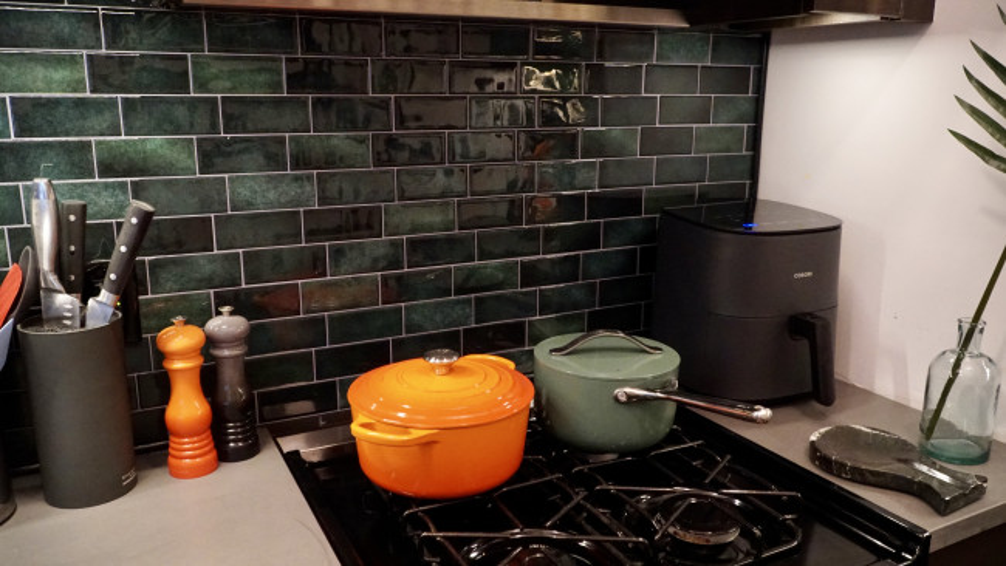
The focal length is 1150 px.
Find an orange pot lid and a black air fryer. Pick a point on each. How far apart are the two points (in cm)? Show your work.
Orange pot lid: pixel (441, 392), depth: about 143.9 cm
Black air fryer: pixel (749, 299), depth: about 167.1 cm
Offset in the image plane: about 45.1 cm
Depth offset = 167.1 - 143.9 = 23.2 cm
Distance = sqrt(offset in the image plane^2 + depth offset^2) = sqrt(45.1^2 + 23.2^2) = 50.7 cm
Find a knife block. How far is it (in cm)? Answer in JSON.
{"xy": [79, 412], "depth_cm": 139.2}
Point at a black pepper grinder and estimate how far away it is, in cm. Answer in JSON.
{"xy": [231, 388], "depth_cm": 153.9}
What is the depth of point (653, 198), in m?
1.901
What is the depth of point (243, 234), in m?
1.596
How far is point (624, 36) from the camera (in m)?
1.800
